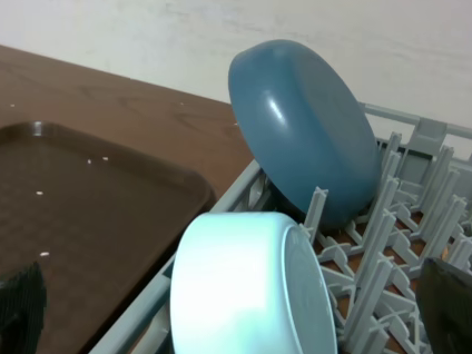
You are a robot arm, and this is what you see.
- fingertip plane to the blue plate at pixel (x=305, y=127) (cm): 20
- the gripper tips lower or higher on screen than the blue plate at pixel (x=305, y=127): lower
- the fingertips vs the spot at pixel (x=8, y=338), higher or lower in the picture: higher
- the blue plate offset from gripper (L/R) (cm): 6 right
